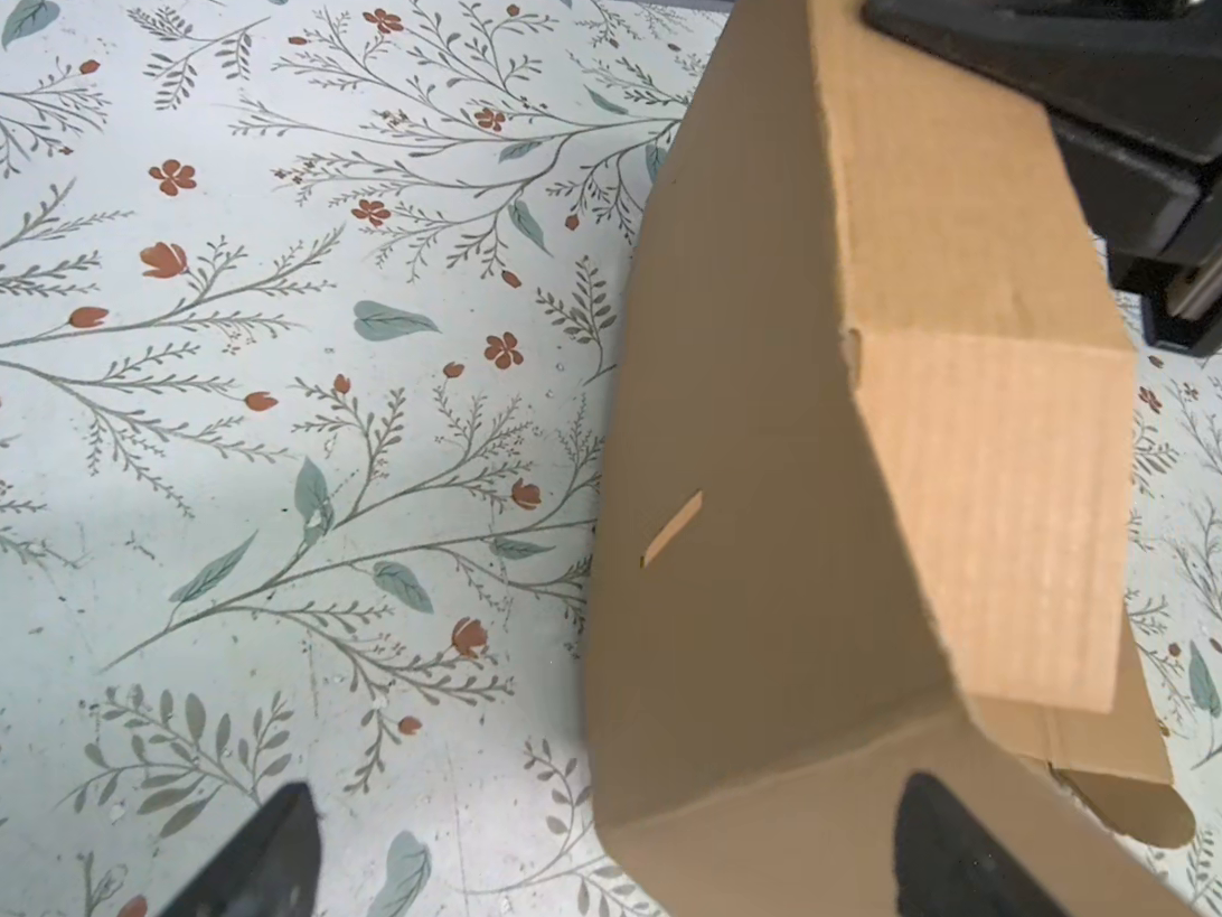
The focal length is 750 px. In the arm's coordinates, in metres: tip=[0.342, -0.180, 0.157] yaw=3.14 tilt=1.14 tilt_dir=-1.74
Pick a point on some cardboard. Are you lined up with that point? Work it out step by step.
Cardboard: pixel (868, 443)
Where the gripper would land if lowered straight down: (428, 913)
Gap right in the picture ≈ 0.039 m
Gap up in the picture ≈ 0.049 m
Picture right, in the arm's axes = (cos(yaw), sin(yaw)) = (cos(3.14), sin(3.14)) = (-1.000, 0.002)
Picture up, in the arm's axes = (-sin(yaw), cos(yaw)) = (-0.002, -1.000)
Move = gap right · picture right + gap up · picture up = 0.039 · (-1.000, 0.002) + 0.049 · (-0.002, -1.000) = (-0.039, -0.049) m
Target = tip + move = (0.342, -0.180) + (-0.039, -0.049) = (0.303, -0.229) m
Distance to move = √((-0.039)² + (-0.049)²) = 0.063 m
Lined up (within 0.02 m)? 0.063 ≥ 0.02, so no
